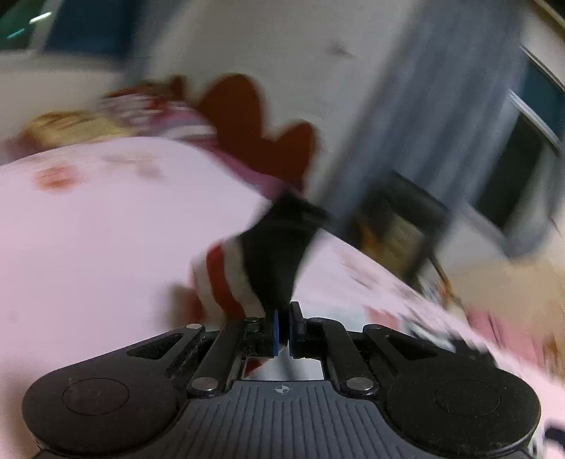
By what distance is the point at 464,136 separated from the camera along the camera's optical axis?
116.3 centimetres

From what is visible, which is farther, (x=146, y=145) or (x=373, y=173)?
(x=373, y=173)

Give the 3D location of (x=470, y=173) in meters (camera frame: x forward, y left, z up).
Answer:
(1.225, -1.108, 0.434)

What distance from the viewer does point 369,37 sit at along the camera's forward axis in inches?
46.45

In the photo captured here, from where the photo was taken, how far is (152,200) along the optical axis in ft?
0.94

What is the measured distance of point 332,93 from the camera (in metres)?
1.39

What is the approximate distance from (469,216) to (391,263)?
716mm

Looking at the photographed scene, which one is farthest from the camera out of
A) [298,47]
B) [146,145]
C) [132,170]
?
[298,47]

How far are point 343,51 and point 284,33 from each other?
40.6 cm

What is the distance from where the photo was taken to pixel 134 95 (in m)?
1.14

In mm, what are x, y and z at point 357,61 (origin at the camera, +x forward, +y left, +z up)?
(1270, -461, 1130)

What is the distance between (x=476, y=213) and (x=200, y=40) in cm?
227.2

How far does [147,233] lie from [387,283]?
0.36 m

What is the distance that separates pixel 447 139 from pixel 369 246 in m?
0.86

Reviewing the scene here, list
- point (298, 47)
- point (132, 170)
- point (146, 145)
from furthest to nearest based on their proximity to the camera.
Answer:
point (298, 47) → point (146, 145) → point (132, 170)

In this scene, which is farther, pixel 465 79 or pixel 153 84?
pixel 153 84

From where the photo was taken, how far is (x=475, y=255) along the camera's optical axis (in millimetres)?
1476

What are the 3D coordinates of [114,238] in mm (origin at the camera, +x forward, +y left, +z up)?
(216, 157, 9)

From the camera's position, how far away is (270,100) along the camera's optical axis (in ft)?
4.86

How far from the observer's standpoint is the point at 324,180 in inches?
61.64

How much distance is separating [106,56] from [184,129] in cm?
84.2

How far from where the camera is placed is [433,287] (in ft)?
5.02

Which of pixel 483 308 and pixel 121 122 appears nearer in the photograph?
pixel 121 122
